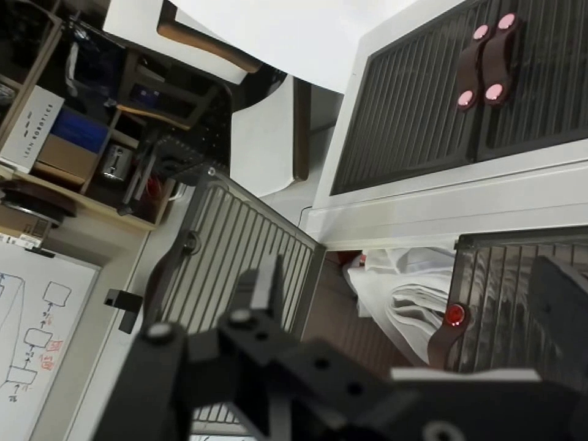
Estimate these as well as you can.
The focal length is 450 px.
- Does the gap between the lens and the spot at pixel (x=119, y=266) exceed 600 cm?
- no
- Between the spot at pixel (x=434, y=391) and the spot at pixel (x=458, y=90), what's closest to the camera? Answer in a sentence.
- Between the spot at pixel (x=434, y=391) and the spot at pixel (x=458, y=90), the one more in the foreground is the spot at pixel (x=434, y=391).
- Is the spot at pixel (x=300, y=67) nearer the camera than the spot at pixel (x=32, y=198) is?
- yes
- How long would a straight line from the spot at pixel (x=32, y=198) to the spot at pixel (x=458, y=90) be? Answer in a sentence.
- From the spot at pixel (x=32, y=198) to the spot at pixel (x=458, y=90) it is 208.6 cm.
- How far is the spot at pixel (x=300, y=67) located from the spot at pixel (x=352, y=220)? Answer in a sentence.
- The estimated distance from the spot at pixel (x=352, y=220) to the spot at pixel (x=300, y=67) is 37.9 cm.
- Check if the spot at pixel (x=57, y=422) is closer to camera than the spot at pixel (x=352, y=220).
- no
